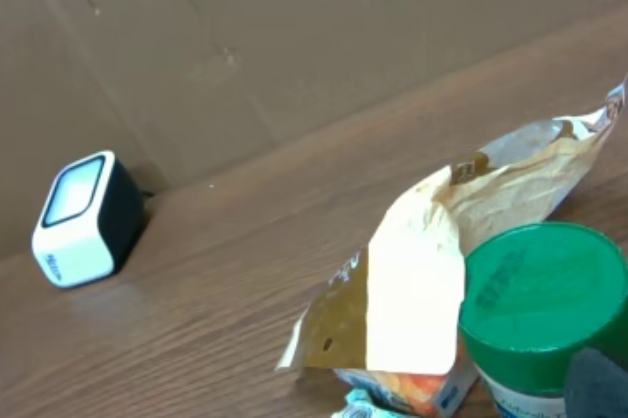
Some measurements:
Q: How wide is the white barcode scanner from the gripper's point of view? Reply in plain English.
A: roughly 12.3 cm
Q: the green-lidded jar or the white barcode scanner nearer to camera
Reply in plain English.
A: The green-lidded jar sits closer.
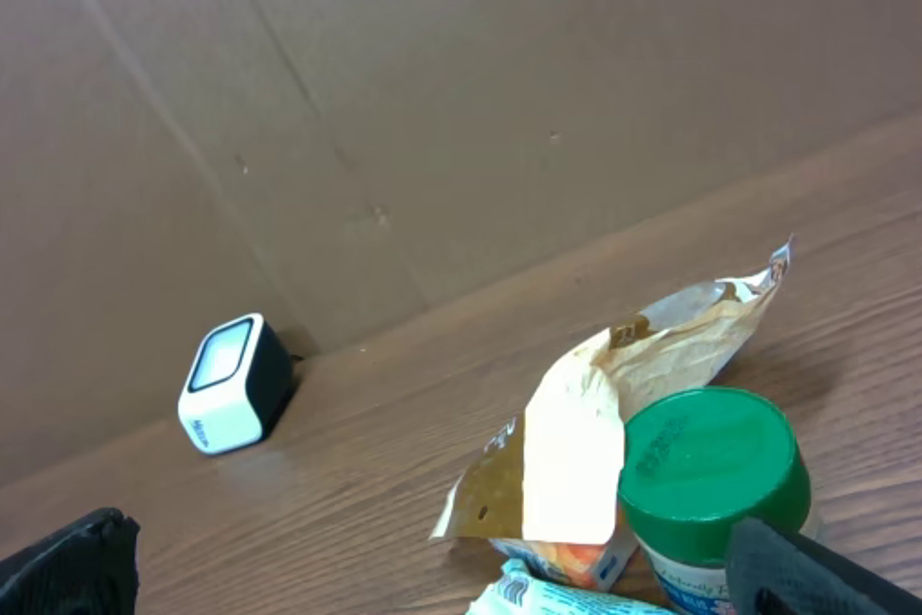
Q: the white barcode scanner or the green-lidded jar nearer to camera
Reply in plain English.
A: The green-lidded jar sits closer.
